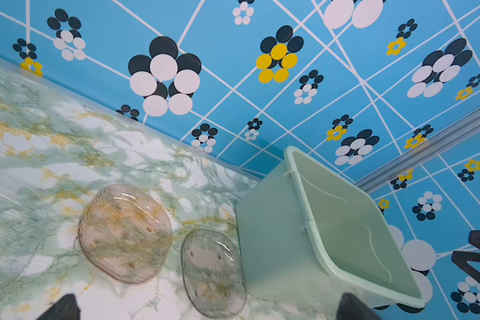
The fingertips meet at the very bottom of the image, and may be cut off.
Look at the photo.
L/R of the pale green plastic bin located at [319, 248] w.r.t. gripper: right
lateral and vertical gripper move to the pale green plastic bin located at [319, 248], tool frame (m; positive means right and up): (0.18, -0.20)
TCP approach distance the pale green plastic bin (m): 0.24
